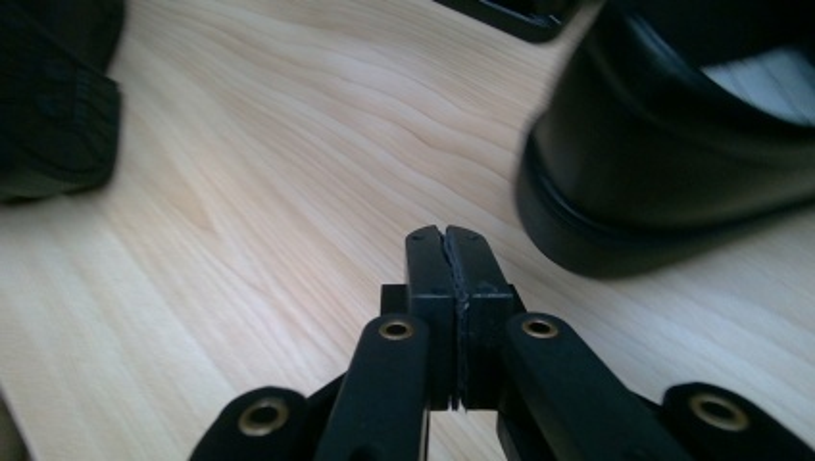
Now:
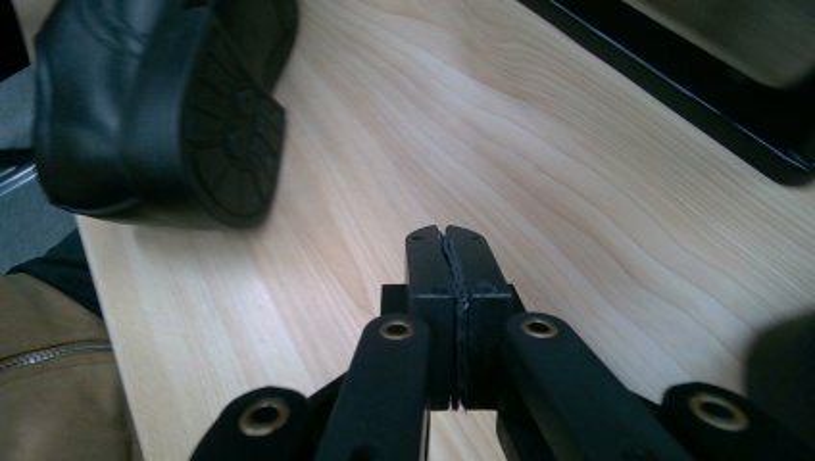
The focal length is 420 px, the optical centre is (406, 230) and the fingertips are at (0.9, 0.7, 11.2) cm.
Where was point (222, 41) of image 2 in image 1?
[12, 12]
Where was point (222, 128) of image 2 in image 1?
[27, 89]
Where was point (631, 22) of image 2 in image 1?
out of view
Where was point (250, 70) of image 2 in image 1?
[59, 42]
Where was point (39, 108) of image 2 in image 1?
out of view
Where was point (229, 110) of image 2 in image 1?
[35, 74]
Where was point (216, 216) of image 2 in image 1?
[36, 168]
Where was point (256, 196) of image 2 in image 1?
[89, 155]
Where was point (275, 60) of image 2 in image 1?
[102, 41]
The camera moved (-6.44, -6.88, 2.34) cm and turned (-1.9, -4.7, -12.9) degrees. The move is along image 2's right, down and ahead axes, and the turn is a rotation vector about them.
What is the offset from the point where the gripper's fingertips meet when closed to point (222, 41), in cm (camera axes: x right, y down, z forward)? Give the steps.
Same point in image 1: (12, 12)
Lens distortion: small
With the camera's turn undone = (12, 12) rotated by (1.9, 4.7, 12.9) degrees = (121, -67)
Parallax in y = -67 - 41 = -108 px
Pixels from centre = -67 - 230 = -297 px
Depth = (focal length × move down - pixels from centre × move ahead) / parallax = (420 × (-6.88) - (-297) × 2.34) / (-108) = (-2889.6 - (-694.98)) / (-108) = -2194.62 / (-108) = 20.3 cm
Right of the camera ≈ -9.1 cm
Down from the camera ≈ -9.3 cm
Offset = (right, down, depth) - fingertips = (-9.1, -9.3, 20.3) - (0.9, 0.7, 11.2) = (-10.0, -10.0, 9.1) cm
Between the fingers? no
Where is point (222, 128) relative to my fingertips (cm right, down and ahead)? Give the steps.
Same point in image 1: (27, 89)
Lens distortion: small
With the camera's turn undone = (27, 89) rotated by (1.9, 4.7, 12.9) degrees = (120, 9)
Parallax in y = 9 - 128 = -119 px
Pixels from centre = 9 - 230 = -221 px
Depth = (focal length × move down - pixels from centre × move ahead) / parallax = (420 × (-6.88) - (-221) × 2.34) / (-119) = (-2889.6 - (-517.14)) / (-119) = -2372.46 / (-119) = 19.9 cm
Right of the camera = (x - centre x) × depth / focal length = (222 - 406) × 19.9 / 420 = -8.7 cm
Down from the camera = (y - centre y) × depth / focal length = (128 - 230) × 19.9 / 420 = -4.8 cm
Offset = (right, down, depth) - fingertips = (-8.7, -4.8, 19.9) - (0.9, 0.7, 11.2) = (-9.6, -5.5, 8.7) cm
Between the fingers? no
